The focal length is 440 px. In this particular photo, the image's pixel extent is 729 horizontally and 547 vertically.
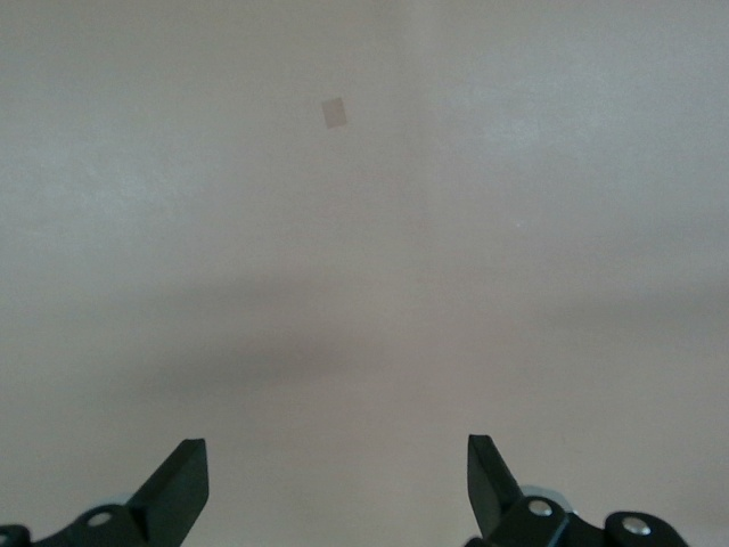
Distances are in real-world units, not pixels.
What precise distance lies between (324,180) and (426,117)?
0.133 m

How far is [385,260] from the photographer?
0.520 m

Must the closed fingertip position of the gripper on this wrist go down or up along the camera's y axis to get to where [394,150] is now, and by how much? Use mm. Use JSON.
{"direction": "up", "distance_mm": 205}

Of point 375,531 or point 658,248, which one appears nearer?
point 658,248

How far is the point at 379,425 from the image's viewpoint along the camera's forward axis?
56.1cm

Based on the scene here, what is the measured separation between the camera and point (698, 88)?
47.0cm

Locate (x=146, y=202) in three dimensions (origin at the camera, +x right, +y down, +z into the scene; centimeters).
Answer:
(-26.0, -8.9, 51.5)

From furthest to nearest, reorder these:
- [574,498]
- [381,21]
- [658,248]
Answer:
1. [574,498]
2. [658,248]
3. [381,21]

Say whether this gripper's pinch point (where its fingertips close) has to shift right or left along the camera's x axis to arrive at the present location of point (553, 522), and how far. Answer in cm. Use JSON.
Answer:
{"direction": "right", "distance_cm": 5.2}

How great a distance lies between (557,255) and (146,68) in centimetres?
51.1

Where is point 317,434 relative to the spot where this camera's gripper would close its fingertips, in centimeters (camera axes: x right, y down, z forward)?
(-5.5, 13.9, 40.2)

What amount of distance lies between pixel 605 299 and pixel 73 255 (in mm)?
640

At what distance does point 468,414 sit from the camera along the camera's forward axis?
553 millimetres

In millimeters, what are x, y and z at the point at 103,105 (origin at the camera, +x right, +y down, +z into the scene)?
(-300, -196, 496)

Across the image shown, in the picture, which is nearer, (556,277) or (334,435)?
(556,277)

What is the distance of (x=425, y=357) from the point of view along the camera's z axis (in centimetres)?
54.2

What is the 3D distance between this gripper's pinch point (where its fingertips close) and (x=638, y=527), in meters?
0.099

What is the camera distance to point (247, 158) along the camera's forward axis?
50.1 cm

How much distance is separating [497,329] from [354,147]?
0.892 ft

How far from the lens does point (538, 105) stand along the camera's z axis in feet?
1.572

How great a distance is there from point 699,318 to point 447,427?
1.080 ft

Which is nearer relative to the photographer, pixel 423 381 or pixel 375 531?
pixel 423 381

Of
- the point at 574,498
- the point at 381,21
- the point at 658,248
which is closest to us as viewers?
the point at 381,21

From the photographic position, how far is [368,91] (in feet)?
1.581

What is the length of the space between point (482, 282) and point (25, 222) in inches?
21.68

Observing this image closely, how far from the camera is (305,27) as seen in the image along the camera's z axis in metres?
0.472

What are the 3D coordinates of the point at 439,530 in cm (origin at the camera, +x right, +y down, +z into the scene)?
(9.5, 33.8, 58.8)
